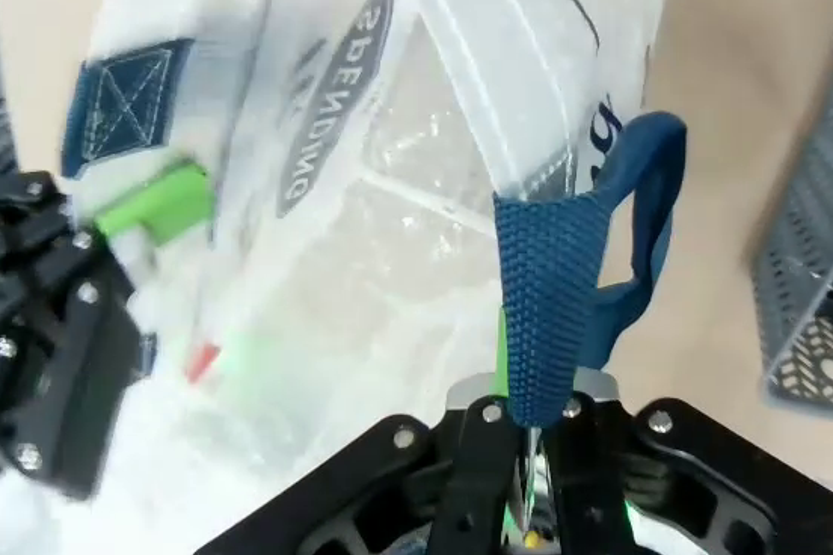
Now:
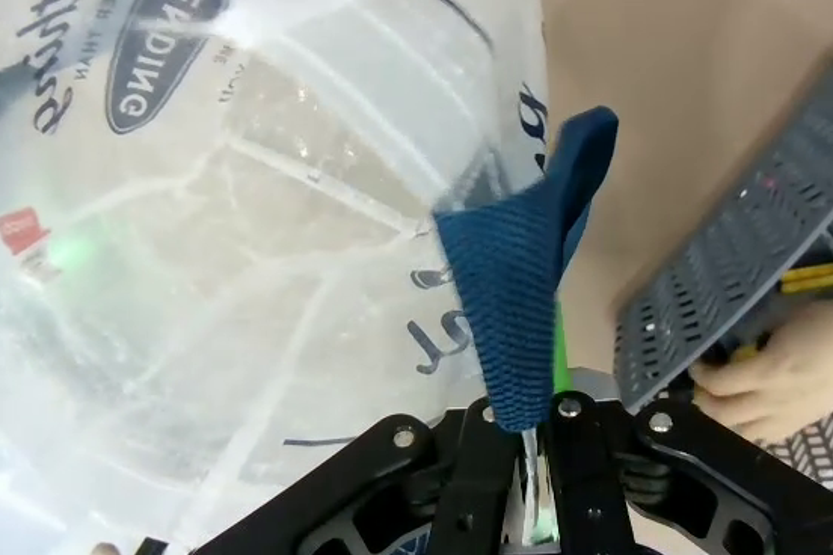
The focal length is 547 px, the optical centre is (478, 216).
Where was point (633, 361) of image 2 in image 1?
[772, 308]
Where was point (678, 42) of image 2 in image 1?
out of view
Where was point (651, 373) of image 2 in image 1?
[789, 317]
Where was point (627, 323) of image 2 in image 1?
[760, 273]
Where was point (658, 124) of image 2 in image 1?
[730, 74]
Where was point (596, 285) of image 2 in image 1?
[722, 243]
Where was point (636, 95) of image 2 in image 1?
[699, 54]
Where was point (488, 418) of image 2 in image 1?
on the gripper
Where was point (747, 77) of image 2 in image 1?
[797, 0]
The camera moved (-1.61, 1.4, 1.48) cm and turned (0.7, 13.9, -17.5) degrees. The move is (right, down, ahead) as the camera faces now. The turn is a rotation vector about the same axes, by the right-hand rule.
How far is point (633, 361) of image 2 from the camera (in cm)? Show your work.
In image 1: (772, 308)
Lens distortion: too large to triangulate
Estimated depth: about 33.6 cm
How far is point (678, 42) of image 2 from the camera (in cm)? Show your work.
In image 1: out of view, so can't triangulate
Estimated depth: about 33.1 cm
